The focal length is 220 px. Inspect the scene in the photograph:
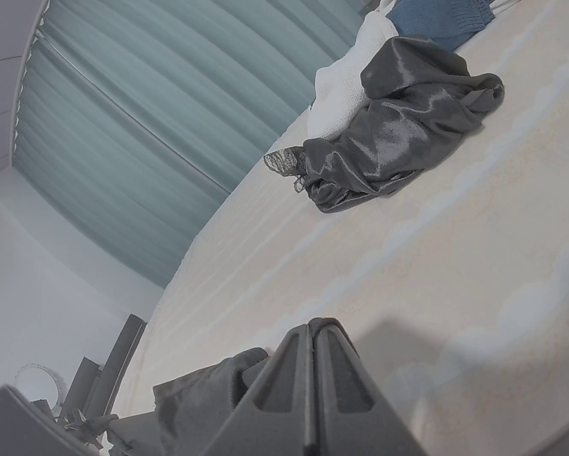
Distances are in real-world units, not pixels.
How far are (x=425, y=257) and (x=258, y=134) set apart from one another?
1468 millimetres

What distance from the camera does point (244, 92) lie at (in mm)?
1244

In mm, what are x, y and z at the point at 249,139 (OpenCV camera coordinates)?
(-246, -588, 1428)

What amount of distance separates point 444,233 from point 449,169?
50mm

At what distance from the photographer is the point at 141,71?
3.789ft

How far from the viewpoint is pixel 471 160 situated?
107mm

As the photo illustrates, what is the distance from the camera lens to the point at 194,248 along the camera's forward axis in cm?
113.7

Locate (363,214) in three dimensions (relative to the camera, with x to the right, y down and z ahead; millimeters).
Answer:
(64, -10, 173)

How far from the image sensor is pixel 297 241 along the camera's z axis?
0.792ft

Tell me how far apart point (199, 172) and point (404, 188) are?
163.6cm

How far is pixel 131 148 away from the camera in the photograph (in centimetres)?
146.6

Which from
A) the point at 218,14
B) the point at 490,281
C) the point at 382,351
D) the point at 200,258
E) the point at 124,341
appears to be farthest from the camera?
the point at 124,341

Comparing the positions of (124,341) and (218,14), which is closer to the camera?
(218,14)

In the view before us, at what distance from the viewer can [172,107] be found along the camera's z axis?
1.296m

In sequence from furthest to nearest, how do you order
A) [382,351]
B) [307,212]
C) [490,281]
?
[307,212] > [382,351] > [490,281]

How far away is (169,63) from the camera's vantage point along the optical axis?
1.132m

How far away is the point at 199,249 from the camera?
93.8 centimetres

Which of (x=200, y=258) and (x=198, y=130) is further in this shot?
(x=198, y=130)

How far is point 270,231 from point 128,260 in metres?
2.522

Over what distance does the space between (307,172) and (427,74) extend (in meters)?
0.142

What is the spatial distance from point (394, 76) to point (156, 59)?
1.673m

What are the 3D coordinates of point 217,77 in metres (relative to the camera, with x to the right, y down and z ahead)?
(-0.437, -0.926, 1.192)

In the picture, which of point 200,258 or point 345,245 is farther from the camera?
point 200,258
